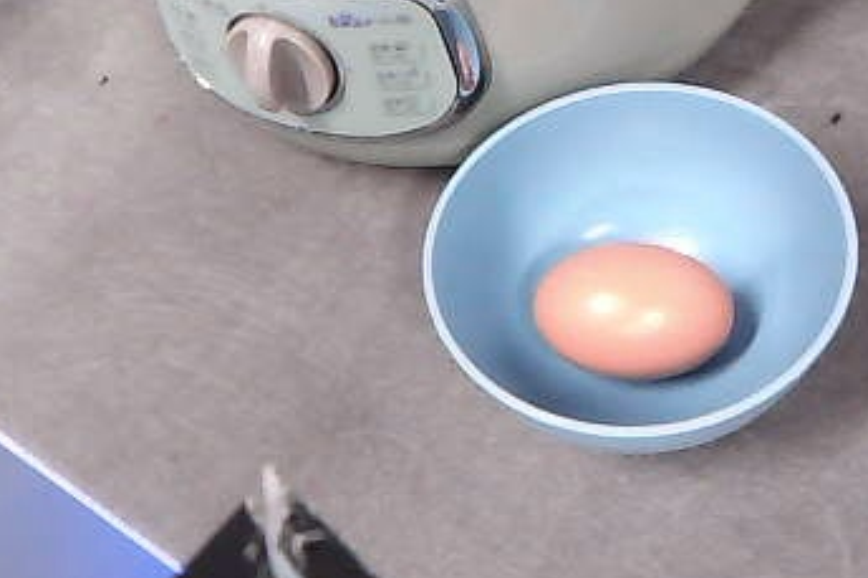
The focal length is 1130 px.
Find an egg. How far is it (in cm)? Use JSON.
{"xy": [632, 311], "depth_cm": 34.5}
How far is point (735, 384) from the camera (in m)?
0.342
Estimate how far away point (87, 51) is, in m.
0.529
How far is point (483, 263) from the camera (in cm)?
37.7
